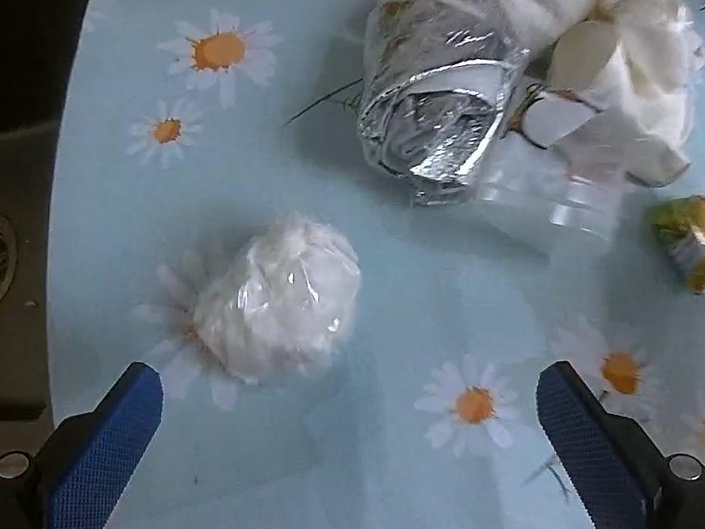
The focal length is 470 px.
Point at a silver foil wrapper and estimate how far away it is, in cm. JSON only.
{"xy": [443, 70], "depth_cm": 16.2}
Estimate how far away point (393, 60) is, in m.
0.169
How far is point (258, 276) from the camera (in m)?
0.140
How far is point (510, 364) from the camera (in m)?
0.180
